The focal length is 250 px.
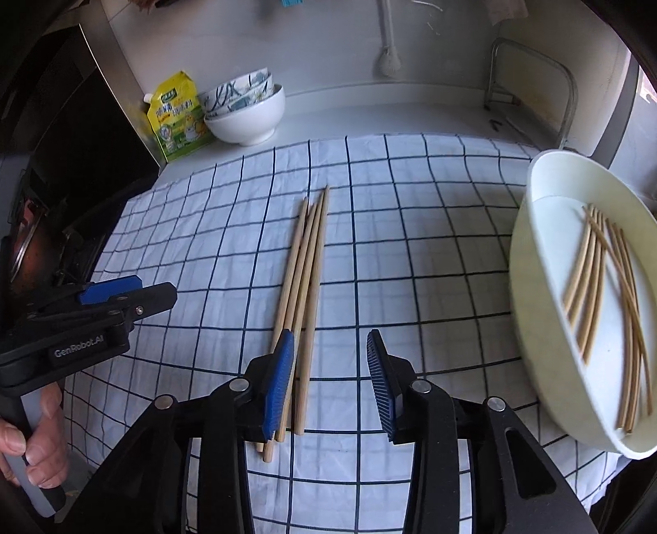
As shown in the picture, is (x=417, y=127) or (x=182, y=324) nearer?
(x=182, y=324)

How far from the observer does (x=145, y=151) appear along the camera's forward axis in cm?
35.2

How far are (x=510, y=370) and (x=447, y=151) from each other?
0.241 m

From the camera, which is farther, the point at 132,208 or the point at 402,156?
the point at 132,208

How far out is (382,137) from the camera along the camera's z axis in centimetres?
26.1

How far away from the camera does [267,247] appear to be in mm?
238

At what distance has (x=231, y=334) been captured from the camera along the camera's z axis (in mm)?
200

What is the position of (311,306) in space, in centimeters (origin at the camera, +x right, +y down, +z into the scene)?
(-1.4, 2.1, 19.6)

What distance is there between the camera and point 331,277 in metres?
0.211

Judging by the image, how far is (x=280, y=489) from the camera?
0.432 feet

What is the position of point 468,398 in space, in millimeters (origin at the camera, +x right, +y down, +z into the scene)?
(98, 84, 144)

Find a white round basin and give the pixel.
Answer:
(530, 263)

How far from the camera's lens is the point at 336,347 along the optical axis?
0.181 meters

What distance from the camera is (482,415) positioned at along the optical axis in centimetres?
6.1

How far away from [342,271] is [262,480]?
0.181 meters

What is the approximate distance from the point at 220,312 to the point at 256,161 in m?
0.205

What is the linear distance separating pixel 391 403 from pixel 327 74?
0.478m

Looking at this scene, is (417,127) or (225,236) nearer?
(225,236)

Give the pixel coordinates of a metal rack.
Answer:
(570, 102)
